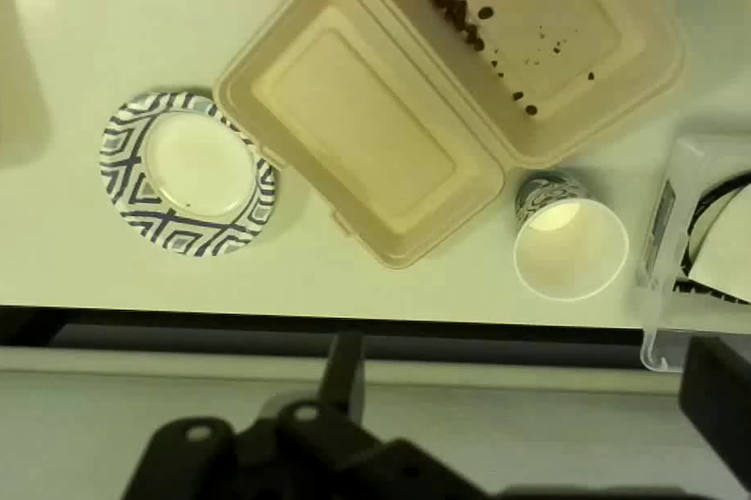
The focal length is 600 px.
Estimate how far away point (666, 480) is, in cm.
56.4
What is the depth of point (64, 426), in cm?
61.4
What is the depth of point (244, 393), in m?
0.66
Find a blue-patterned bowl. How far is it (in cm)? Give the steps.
Position in the image: (191, 234)
Endpoints: (132, 226), (235, 126)
Size in pixels = sqrt((235 - 132)^2 + (226 - 126)^2) = 144 px
Physical size ≈ 13.3 cm
Distance from the camera = focal length * physical size / size in pixels = 600 * 13.3 / 144 = 55.4 cm
